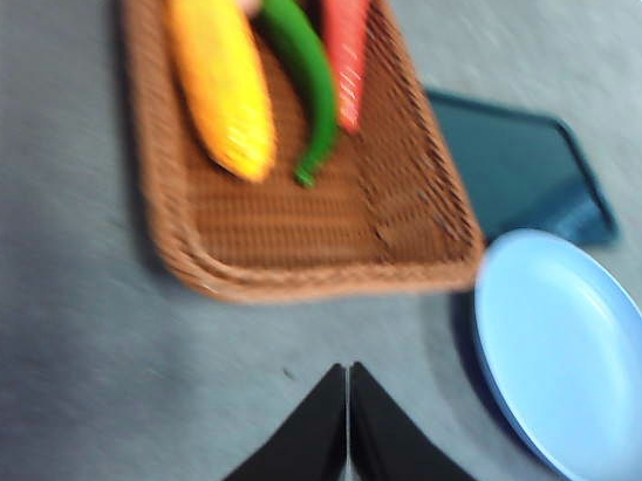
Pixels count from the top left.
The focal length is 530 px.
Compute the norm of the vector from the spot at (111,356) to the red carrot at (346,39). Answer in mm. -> about 268 mm
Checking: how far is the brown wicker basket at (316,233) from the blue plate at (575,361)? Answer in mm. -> about 237 mm
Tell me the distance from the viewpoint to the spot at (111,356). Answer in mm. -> about 256 mm
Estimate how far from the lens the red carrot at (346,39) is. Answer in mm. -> about 390 mm
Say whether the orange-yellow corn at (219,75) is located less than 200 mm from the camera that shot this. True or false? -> false
